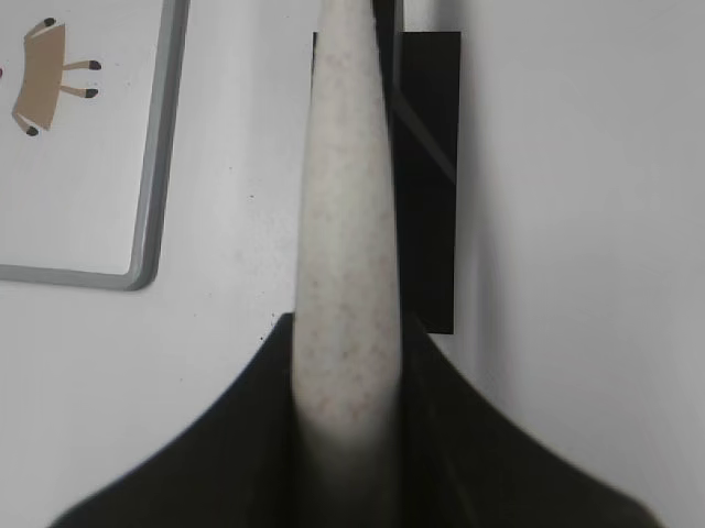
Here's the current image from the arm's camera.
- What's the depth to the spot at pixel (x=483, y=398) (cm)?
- 8.4 cm
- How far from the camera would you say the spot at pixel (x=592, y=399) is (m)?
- 0.267 m
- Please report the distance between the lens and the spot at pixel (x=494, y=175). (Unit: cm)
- 28.1 cm
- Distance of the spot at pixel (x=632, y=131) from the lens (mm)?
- 276 mm
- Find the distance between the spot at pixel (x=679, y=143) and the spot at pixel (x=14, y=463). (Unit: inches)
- 15.1 in
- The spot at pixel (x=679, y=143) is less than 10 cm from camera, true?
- no
